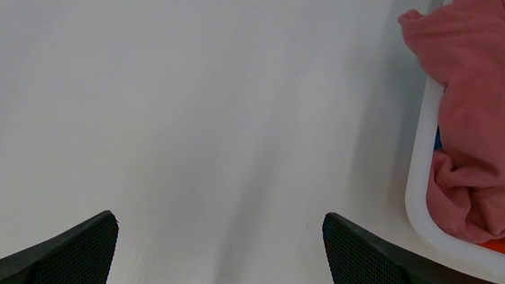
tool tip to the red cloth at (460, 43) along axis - 14.2 centimeters
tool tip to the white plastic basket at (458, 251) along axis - 3.1 centimeters
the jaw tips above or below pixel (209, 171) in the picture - below
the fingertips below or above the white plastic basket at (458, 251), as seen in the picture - above
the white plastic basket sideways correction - right 15.9 centimeters
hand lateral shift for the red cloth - right 16.3 centimeters
